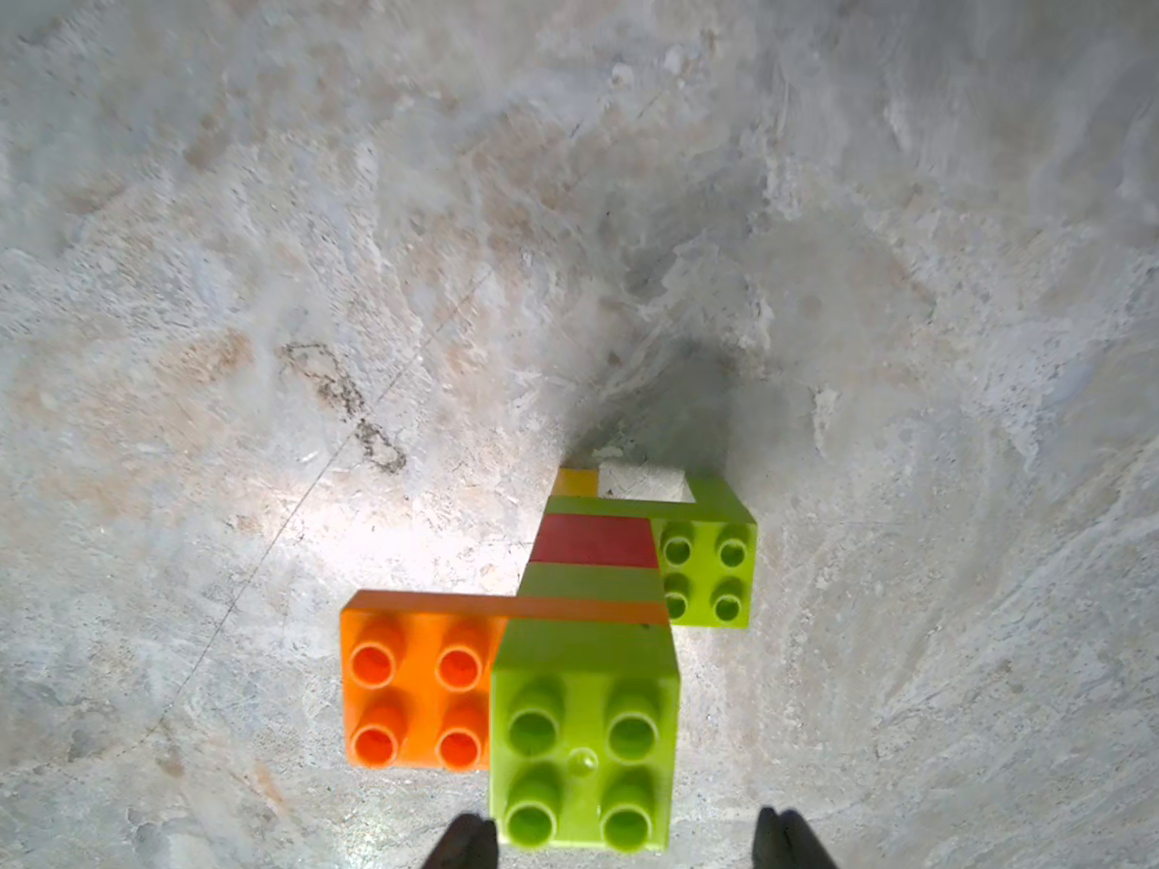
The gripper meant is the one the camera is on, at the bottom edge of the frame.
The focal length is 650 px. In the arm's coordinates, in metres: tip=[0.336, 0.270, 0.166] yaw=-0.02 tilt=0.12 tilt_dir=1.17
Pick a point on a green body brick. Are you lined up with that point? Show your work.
Green body brick: at (703, 530)
Going straight down, the gripper lands at: (610, 713)
Offset right in the picture ≈ 0.032 m
Offset up in the picture ≈ -0.003 m
Picture right, in the arm's axes = (cos(yaw), sin(yaw)) = (cos(-0.02), sin(-0.02)) = (1.000, -0.020)
Picture up, in the arm's axes = (-sin(yaw), cos(yaw)) = (0.020, 1.000)
Move = offset right × picture right + offset up × picture up = 0.032 × (1.000, -0.020) + (-0.003) × (0.020, 1.000) = (0.032, -0.004) m
Goal = tip + move = (0.336, 0.270) + (0.032, -0.004) = (0.368, 0.266) m
Length of the move = √(0.032² + (-0.004)²) = 0.032 m
Lined up (within 0.02 m)? 0.032 ≥ 0.02, so no
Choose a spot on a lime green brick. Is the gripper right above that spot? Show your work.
Lime green brick: at (587, 680)
Going straight down, the gripper lands at: (610, 713)
Offset right in the picture ≈ -0.004 m
Offset up in the picture ≈ 0.007 m
Picture right, in the arm's axes = (cos(yaw), sin(yaw)) = (cos(-0.02), sin(-0.02)) = (1.000, -0.020)
Picture up, in the arm's axes = (-sin(yaw), cos(yaw)) = (0.020, 1.000)
Move = offset right × picture right + offset up × picture up = -0.004 × (1.000, -0.020) + 0.007 × (0.020, 1.000) = (-0.004, 0.007) m
Goal = tip + move = (0.336, 0.270) + (-0.004, 0.007) = (0.332, 0.277) m
Length of the move = √((-0.004)² + 0.007²) = 0.008 m
Lined up (within 0.02 m)? 0.008 < 0.02, so yes
